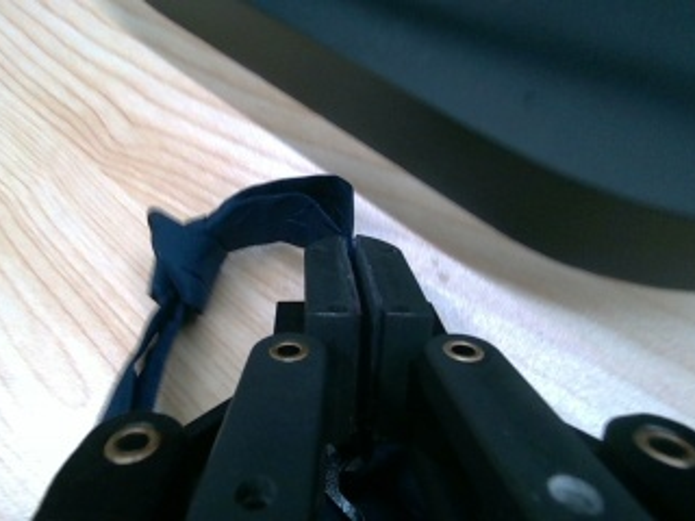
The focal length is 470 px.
| point [693, 153] depth from viewpoint | 13.3 cm |
| point [365, 448] depth from viewpoint | 8.2 cm |
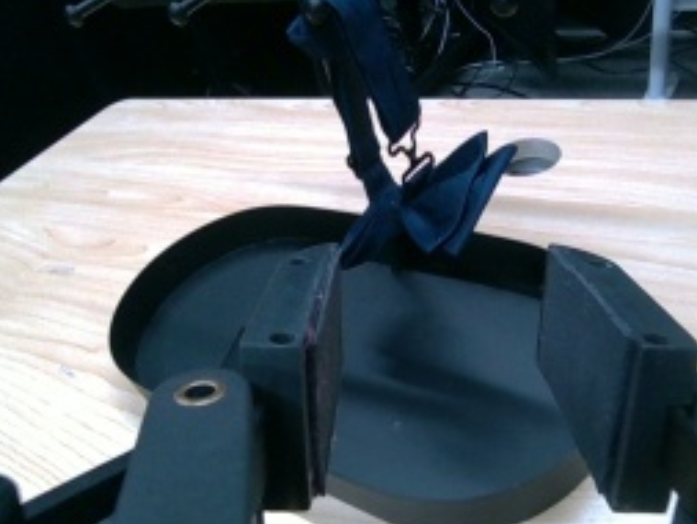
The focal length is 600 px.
| point [100, 119] depth from viewpoint | 73.6 cm |
| point [538, 131] depth from viewpoint | 44.9 cm |
